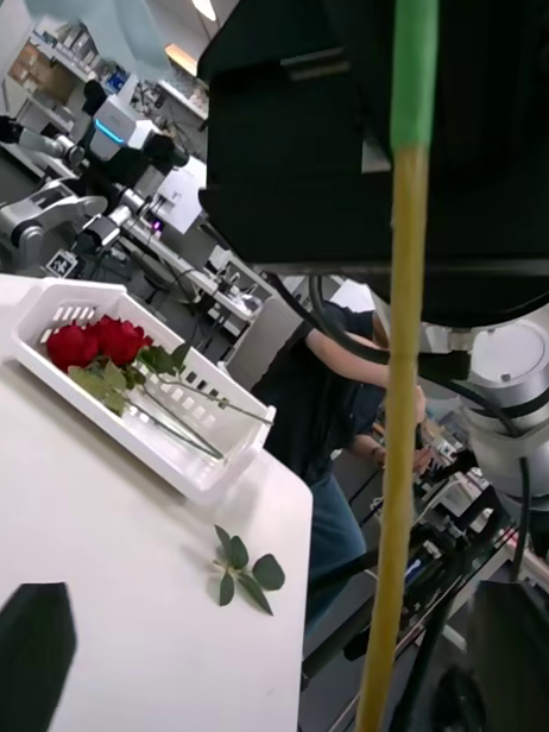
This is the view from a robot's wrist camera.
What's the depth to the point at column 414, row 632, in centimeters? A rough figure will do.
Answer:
about 111cm
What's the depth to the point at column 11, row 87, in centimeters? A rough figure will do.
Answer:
about 573cm
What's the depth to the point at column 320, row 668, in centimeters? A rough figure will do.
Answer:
about 105cm
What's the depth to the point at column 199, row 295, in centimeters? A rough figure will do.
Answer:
about 393cm
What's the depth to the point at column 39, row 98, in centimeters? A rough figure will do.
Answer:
about 586cm
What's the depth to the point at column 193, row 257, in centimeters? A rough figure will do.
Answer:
about 310cm
